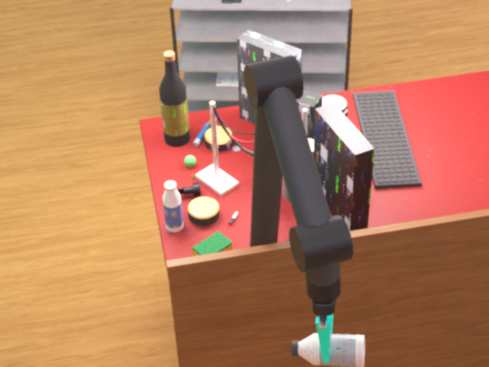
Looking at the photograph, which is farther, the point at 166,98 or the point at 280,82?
the point at 166,98

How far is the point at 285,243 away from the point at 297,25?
6.040ft

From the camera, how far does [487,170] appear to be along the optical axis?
2609mm

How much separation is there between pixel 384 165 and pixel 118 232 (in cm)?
142.3

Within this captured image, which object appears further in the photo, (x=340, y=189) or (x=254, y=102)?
(x=340, y=189)

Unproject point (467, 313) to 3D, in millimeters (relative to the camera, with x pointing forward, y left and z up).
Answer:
(2314, -554, -322)

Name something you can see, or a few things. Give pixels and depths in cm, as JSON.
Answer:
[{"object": "keyboard", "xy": [386, 139], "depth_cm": 270.2}, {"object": "bottle", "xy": [339, 350], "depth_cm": 178.5}]

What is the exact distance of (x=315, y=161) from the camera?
2.483 m

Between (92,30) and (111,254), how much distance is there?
1.630 m

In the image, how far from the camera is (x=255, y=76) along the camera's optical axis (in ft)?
5.593

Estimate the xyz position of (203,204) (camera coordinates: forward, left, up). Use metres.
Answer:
(2.485, 0.109, -0.056)

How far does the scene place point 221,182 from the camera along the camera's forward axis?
258.0cm

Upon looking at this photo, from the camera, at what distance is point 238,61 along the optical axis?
8.784 feet

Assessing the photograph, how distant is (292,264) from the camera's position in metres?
2.070

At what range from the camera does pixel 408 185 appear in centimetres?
256.1

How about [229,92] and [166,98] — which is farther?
[229,92]

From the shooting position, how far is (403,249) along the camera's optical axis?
2110mm

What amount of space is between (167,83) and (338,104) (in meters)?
0.484
